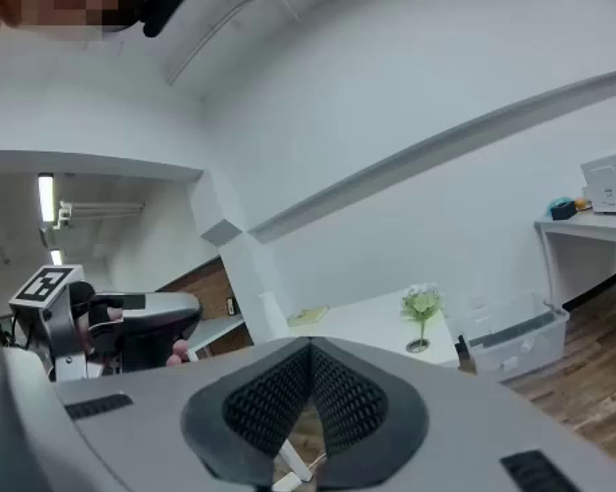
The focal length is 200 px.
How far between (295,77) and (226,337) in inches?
112.09

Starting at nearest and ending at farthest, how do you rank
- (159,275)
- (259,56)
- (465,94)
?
1. (465,94)
2. (259,56)
3. (159,275)

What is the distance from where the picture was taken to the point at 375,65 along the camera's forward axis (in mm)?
1065

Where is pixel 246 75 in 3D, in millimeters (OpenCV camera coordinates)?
(-597, -1604, 1530)

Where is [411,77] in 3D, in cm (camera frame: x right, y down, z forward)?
(66.4, -109.0, 98.3)

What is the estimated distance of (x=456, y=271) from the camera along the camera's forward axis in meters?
1.169

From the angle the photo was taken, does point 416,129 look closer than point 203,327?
Yes

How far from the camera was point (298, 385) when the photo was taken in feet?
0.323

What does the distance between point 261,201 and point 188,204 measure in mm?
1142

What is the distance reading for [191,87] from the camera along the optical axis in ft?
5.312

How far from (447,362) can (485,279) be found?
1.115 metres

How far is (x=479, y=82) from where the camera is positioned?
79.6 centimetres

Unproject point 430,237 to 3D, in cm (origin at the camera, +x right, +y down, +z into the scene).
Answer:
(80.9, -4.8, 122.2)

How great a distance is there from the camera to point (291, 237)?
169.4cm

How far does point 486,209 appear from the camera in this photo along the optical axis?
3.375ft

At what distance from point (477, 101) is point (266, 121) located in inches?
60.19

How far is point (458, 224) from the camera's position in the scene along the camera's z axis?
1126mm

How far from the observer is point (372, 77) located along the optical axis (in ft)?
3.576

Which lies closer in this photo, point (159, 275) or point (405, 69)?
point (405, 69)

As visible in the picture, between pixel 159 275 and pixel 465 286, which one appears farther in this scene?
pixel 159 275

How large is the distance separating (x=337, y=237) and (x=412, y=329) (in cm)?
98.9

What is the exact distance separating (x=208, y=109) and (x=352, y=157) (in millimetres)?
1697

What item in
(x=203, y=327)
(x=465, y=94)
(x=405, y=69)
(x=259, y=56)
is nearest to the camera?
(x=465, y=94)
